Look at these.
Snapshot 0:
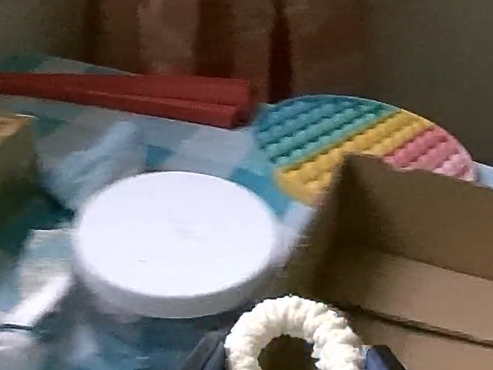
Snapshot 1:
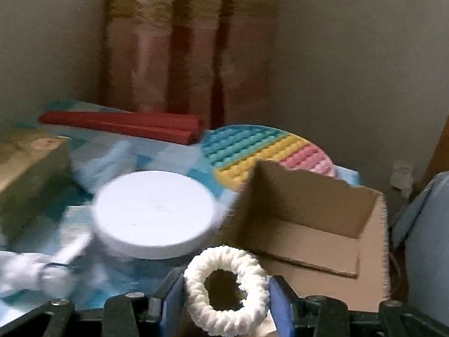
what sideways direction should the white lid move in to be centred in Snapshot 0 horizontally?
right
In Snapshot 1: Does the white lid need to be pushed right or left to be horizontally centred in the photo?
right
